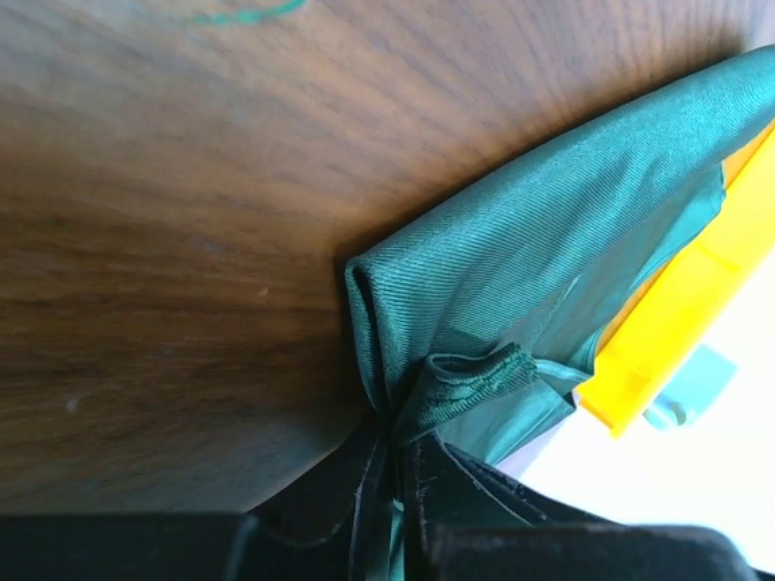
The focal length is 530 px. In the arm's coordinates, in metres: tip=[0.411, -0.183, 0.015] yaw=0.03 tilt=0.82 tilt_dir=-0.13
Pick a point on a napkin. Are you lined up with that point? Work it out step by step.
Napkin: at (555, 241)
Where the gripper would land if lowered vertically: (388, 403)
Offset right in the picture ≈ 0.046 m
Offset up in the picture ≈ 0.042 m
Picture right, in the arm's axes = (cos(yaw), sin(yaw)) = (cos(0.03), sin(0.03)) = (1.000, 0.030)
Picture up, in the arm's axes = (-sin(yaw), cos(yaw)) = (-0.030, 1.000)
Move = offset right · picture right + offset up · picture up = 0.046 · (1.000, 0.030) + 0.042 · (-0.030, 1.000) = (0.045, 0.043) m
Target = tip + move = (0.411, -0.183) + (0.045, 0.043) = (0.456, -0.140) m
Distance to move = √(0.045² + 0.043²) = 0.062 m
Lined up (within 0.02 m)? 0.062 ≥ 0.02, so no
